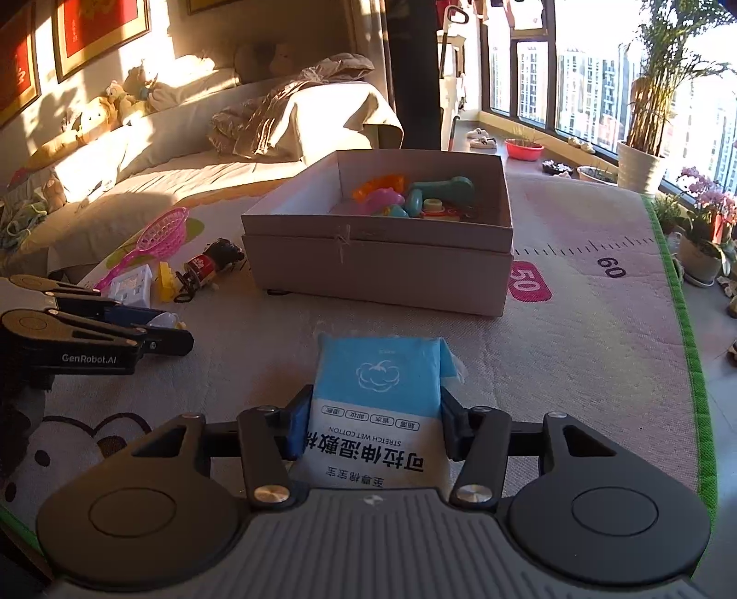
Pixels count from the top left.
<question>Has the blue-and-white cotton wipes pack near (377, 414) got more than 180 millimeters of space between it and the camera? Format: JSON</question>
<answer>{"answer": false}</answer>
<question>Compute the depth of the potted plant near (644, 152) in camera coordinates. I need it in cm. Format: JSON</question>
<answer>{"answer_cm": 122.6}</answer>
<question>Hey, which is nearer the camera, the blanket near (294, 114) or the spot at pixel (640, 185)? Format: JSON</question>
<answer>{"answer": "blanket near (294, 114)"}</answer>
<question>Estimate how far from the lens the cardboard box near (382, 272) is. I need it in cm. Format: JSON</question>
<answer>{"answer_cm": 23.6}</answer>
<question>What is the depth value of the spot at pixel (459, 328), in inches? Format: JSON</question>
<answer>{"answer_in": 9.0}</answer>
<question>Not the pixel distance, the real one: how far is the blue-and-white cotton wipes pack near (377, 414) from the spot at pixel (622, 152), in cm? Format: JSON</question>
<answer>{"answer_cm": 205.1}</answer>
